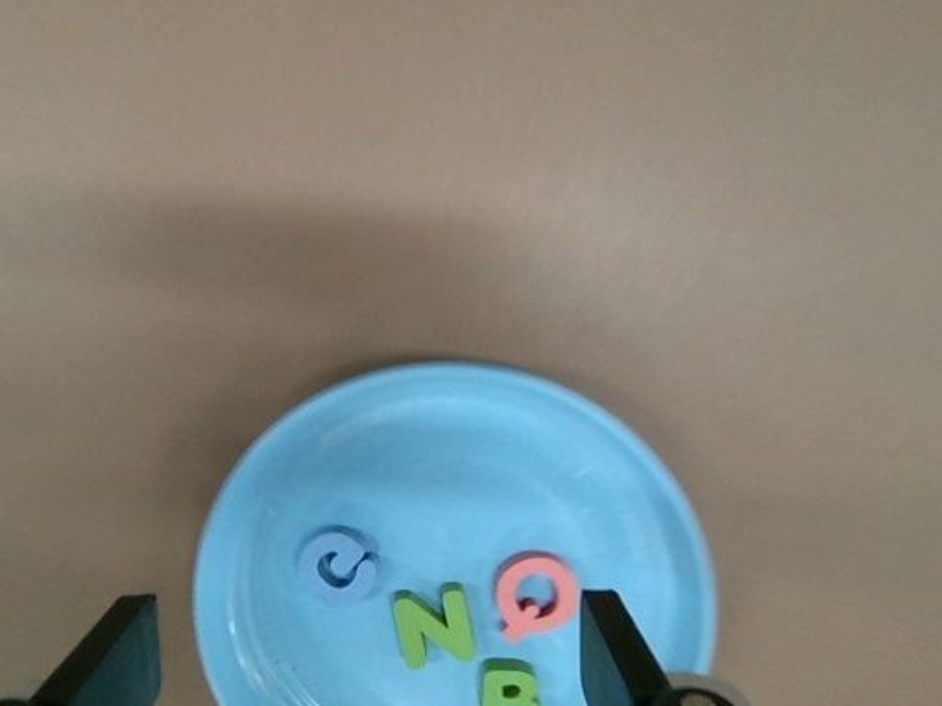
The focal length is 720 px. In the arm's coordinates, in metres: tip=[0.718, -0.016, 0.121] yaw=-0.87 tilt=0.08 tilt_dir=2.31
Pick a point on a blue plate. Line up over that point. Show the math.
Blue plate: at (455, 466)
Going straight down, the gripper lands at: (409, 465)
Gap right in the image ≈ 0.018 m
Gap up in the image ≈ -0.001 m
Image right, in the arm's axes = (cos(yaw), sin(yaw)) = (cos(-0.87), sin(-0.87)) = (0.645, -0.764)
Image up, in the arm's axes = (-sin(yaw), cos(yaw)) = (0.764, 0.645)
Move = gap right · image right + gap up · image up = 0.018 · (0.645, -0.764) + (-0.001) · (0.764, 0.645) = (0.011, -0.014) m
Goal = tip + move = (0.718, -0.016) + (0.011, -0.014) = (0.729, -0.030) m
Distance to move = √(0.011² + (-0.014)²) = 0.018 m
Lined up before the move (within 0.02 m)? 0.018 < 0.02, so yes
